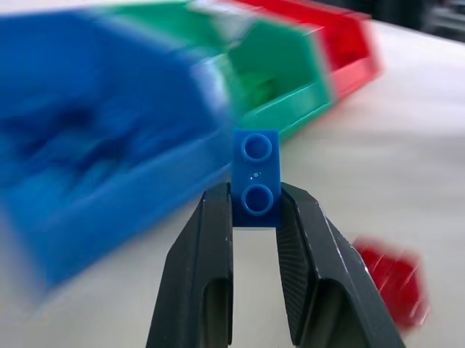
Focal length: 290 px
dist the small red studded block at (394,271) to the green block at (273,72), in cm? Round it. 20
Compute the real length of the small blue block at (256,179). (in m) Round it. 0.03
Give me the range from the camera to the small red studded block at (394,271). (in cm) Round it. 14
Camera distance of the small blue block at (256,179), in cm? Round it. 9
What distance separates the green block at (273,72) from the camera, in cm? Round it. 27
